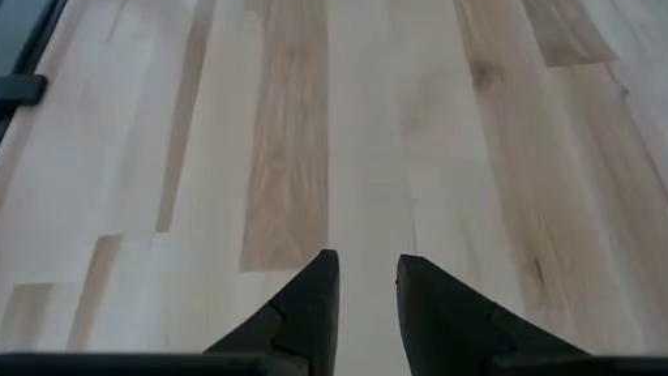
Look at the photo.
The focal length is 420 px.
estimated depth of the surface at (x=437, y=128):
24.3 cm
farther of the surface at (x=26, y=323) and the surface at (x=25, y=94):
the surface at (x=25, y=94)
distance camera to the surface at (x=141, y=85):
29.9 cm
sensor-to-surface at (x=248, y=221) distance:
23.0 cm
camera range to the surface at (x=352, y=90):
26.7 cm
the surface at (x=248, y=221) / the surface at (x=25, y=94) distance:
20.9 cm
